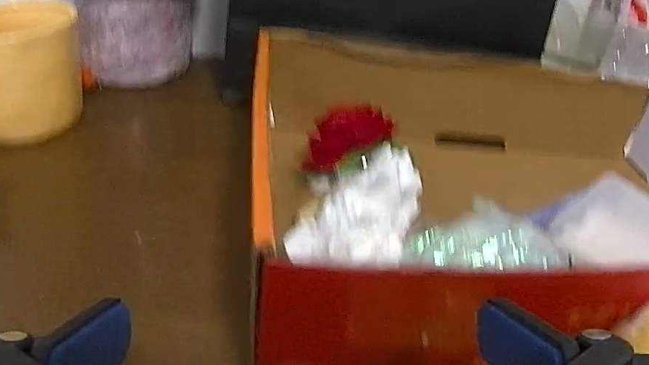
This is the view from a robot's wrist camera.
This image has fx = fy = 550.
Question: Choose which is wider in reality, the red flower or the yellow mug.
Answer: the yellow mug

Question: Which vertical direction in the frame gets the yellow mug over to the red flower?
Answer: down

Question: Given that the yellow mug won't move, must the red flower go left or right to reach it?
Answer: left

